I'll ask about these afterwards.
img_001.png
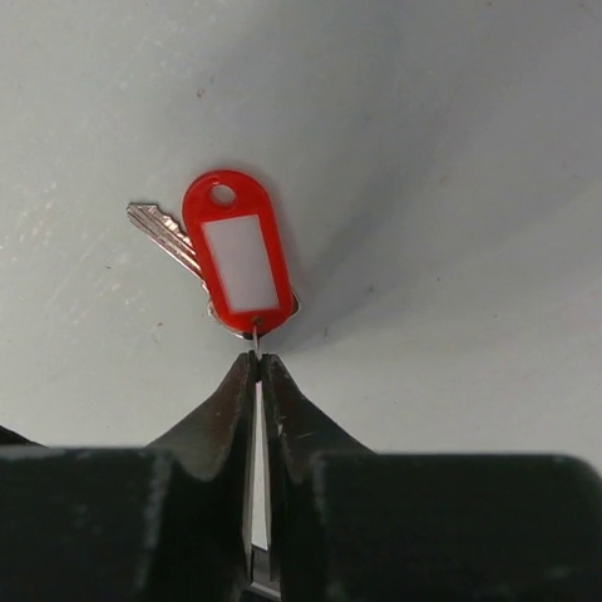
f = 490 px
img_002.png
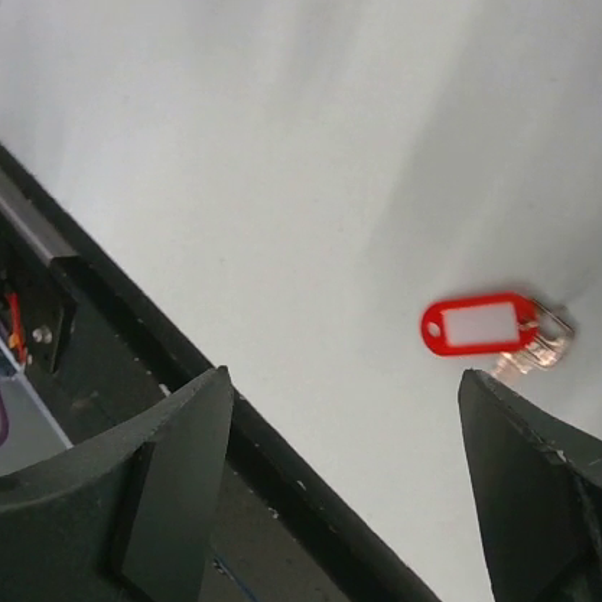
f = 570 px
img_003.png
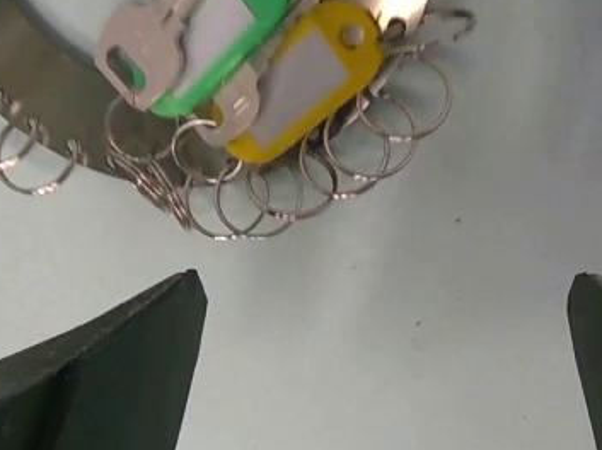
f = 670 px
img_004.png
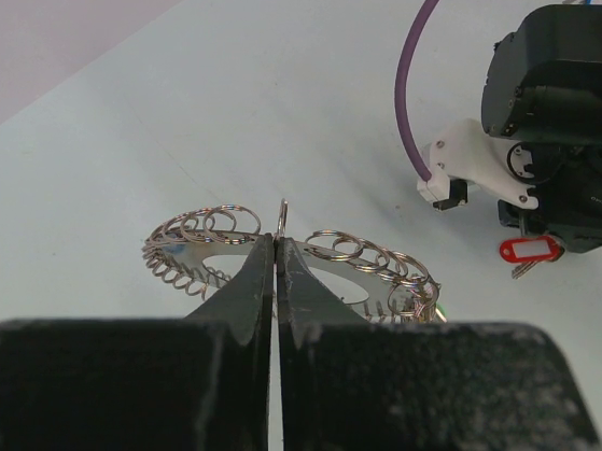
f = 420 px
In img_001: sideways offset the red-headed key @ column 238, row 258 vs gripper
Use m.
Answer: 0.005 m to the left.
